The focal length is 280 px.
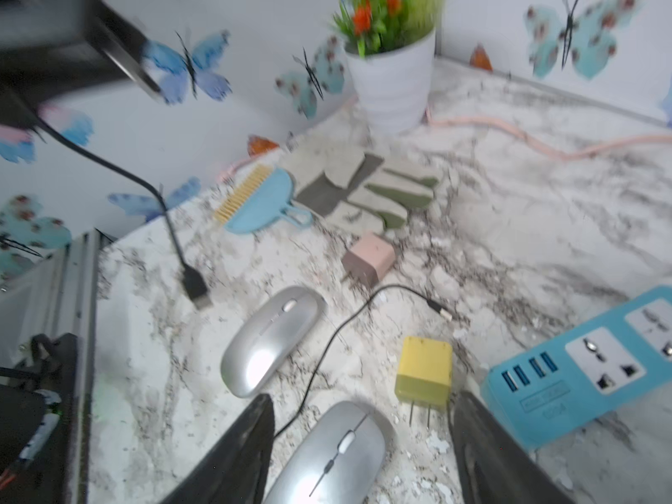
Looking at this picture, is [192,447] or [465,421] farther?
[192,447]

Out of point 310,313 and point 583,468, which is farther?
point 310,313

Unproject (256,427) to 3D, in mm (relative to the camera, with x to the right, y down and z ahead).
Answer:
(-24, 50, 88)

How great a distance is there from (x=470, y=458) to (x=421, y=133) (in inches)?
16.76

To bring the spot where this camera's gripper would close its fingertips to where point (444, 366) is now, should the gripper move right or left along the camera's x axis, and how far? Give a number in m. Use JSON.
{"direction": "right", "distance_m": 0.076}

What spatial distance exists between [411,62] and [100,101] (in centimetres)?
44.5

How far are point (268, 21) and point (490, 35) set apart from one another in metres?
0.388

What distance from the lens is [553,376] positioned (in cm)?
18.3

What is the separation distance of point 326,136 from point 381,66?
163mm

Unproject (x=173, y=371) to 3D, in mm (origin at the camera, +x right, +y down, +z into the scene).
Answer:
(-170, 118, 311)

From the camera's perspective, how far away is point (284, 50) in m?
0.503

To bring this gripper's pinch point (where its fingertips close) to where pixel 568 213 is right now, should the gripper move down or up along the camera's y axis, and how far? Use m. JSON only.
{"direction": "up", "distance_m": 0.088}

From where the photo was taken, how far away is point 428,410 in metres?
0.220

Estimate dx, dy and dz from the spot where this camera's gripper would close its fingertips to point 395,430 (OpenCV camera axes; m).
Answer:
(0.040, 0.081, 0.125)

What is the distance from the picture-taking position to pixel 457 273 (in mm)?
280

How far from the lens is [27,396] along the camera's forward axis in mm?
297

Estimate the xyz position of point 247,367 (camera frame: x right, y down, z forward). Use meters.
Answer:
(-0.081, 0.100, 0.268)

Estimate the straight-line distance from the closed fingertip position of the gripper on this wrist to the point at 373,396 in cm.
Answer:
16.0

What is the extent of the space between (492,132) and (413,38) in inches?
6.35

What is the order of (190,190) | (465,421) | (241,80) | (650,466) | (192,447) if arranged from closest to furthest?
(465,421), (650,466), (192,447), (241,80), (190,190)

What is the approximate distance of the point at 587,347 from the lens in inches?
7.35

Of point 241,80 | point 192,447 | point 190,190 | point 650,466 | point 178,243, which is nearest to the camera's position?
point 650,466

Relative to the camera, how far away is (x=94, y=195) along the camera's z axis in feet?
1.616

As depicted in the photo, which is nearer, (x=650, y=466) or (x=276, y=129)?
(x=650, y=466)

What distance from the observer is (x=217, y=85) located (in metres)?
0.486

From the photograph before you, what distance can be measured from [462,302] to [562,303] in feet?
0.273

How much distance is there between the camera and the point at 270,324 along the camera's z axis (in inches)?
11.00
